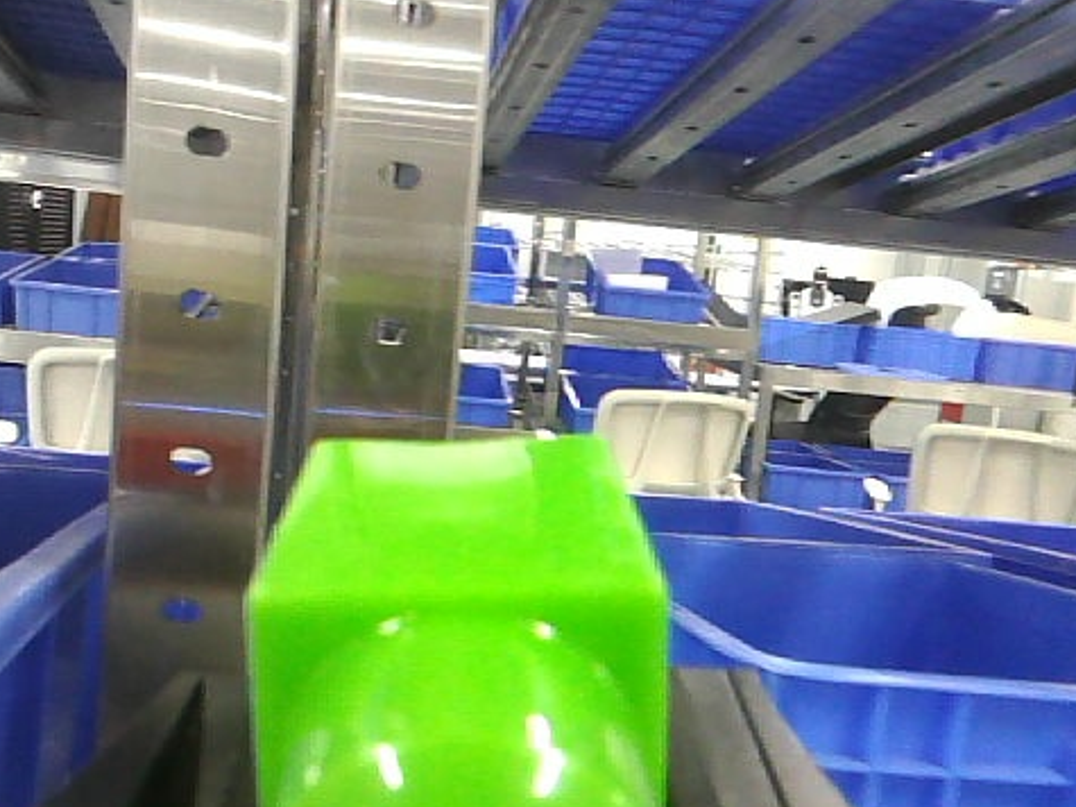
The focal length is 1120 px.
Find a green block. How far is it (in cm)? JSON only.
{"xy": [460, 613], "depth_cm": 8.6}
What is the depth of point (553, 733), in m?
0.079
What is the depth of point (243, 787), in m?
0.103
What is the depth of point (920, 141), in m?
0.949
